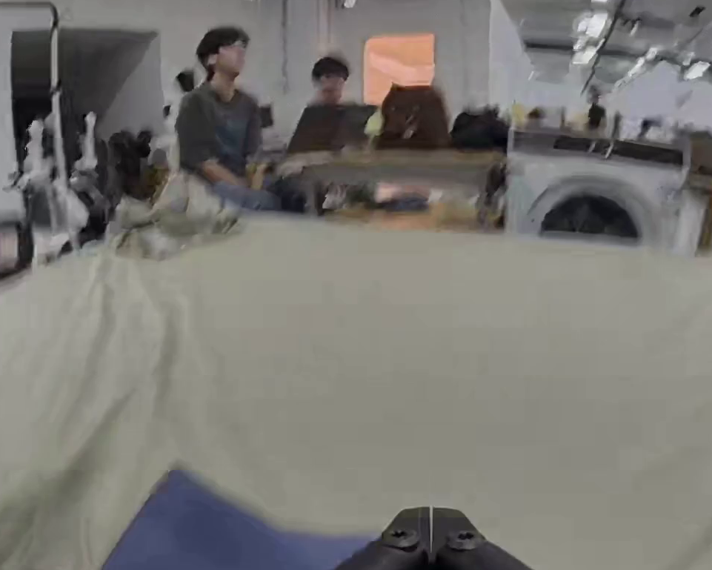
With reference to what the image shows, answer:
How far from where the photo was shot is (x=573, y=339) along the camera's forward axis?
0.432 m

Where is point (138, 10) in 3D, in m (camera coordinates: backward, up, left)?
(-3.856, 3.159, 2.606)

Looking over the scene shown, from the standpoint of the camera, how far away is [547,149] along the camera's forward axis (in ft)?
3.930

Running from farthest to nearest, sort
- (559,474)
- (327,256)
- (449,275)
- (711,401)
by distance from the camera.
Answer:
1. (327,256)
2. (449,275)
3. (711,401)
4. (559,474)

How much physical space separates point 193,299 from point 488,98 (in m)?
6.052

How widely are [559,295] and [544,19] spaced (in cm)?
765.9

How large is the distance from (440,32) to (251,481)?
659.8 centimetres

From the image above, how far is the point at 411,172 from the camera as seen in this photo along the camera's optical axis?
1474 mm

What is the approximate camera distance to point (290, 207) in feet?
6.575

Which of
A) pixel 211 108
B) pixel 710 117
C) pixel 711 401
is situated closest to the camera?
pixel 711 401

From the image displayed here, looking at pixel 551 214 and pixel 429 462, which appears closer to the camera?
pixel 429 462

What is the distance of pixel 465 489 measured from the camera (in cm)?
25.5

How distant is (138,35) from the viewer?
407.1 centimetres

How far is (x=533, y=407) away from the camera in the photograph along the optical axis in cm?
32.8

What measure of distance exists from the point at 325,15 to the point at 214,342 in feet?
21.611

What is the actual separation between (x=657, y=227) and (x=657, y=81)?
6.983 meters

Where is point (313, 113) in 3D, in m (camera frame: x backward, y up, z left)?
(-1.485, 0.632, 0.170)

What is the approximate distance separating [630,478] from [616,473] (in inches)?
0.48

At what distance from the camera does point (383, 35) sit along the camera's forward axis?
5779 millimetres

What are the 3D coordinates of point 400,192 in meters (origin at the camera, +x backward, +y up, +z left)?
(-2.174, 0.488, -0.224)

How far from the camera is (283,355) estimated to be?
0.449m

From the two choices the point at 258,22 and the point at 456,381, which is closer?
the point at 456,381

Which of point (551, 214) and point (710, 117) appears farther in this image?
point (710, 117)
